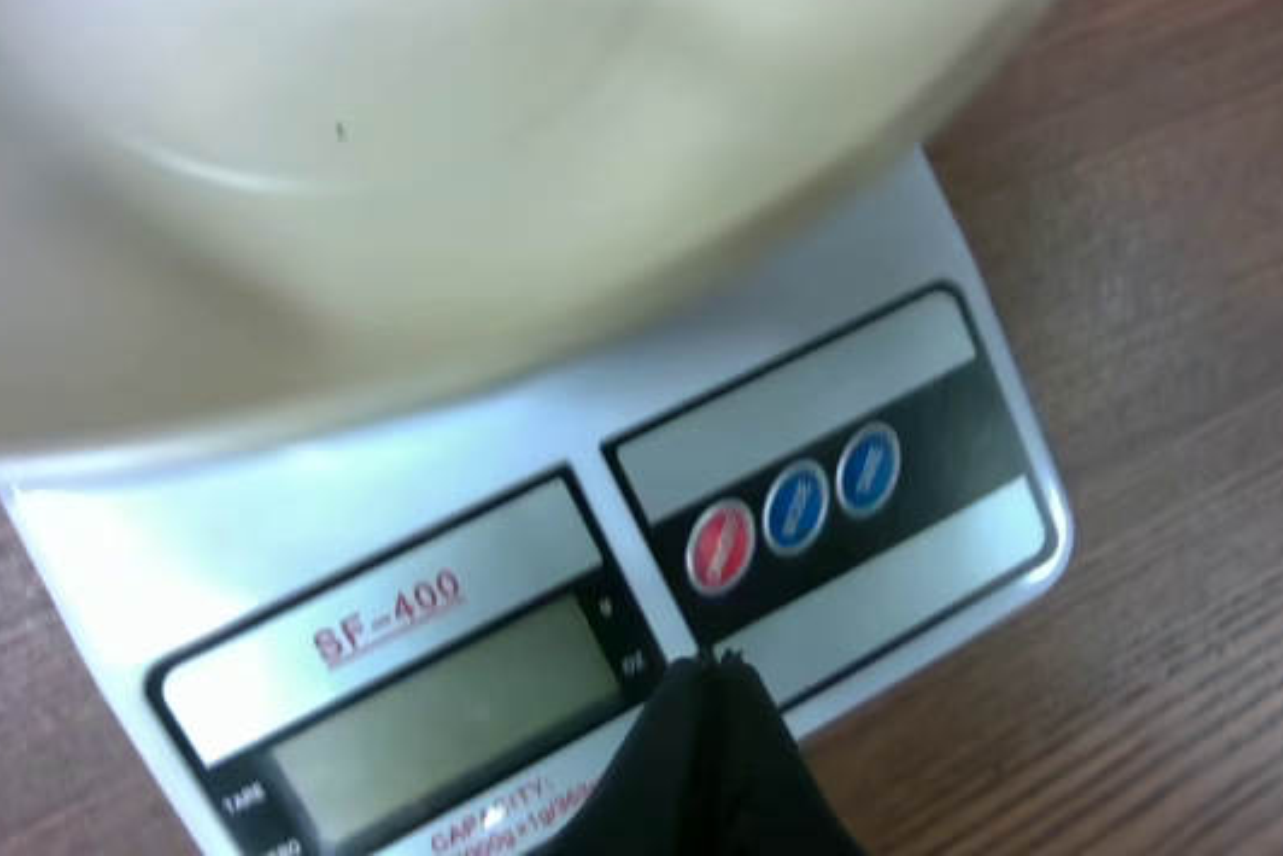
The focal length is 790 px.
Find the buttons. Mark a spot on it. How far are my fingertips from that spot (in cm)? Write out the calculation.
Where the fingertips would meet: pixel (714, 702), depth ≈ 9.5 cm
Buttons: pixel (792, 509), depth ≈ 13.3 cm
Forward = object depth - fingertip depth = 13.3 - 9.5 = 3.8 cm
Right of the fingertips ≈ 1.3 cm
Down from the fingertips ≈ -1.9 cm
Distance = √(forward² + right² + down²) = √(3.8² + 1.3² + (-1.9)²) = 4.4 cm
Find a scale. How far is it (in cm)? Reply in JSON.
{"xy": [987, 471], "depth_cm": 14.0}
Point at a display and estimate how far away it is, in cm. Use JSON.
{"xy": [408, 726], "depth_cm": 12.0}
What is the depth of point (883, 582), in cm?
13.7
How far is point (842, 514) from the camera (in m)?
0.135
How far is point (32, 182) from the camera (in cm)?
9.0
